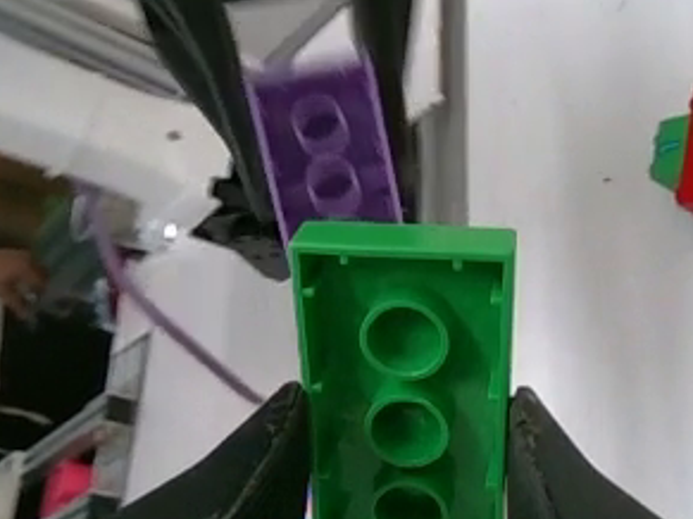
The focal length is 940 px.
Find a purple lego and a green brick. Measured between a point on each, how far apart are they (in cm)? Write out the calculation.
Purple lego: at (315, 110), depth ≈ 23.4 cm
Green brick: at (406, 305), depth ≈ 12.9 cm
Gap in the image plane ≈ 5.6 cm
Depth gap = 23.4 - 12.9 = 10.5 cm
Straight-line distance = sqrt(gap in the image plane^2 + depth gap^2) = sqrt(5.6^2 + 10.5^2) = 11.9 cm
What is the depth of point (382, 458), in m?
0.140
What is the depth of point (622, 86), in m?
0.542
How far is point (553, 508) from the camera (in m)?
0.095
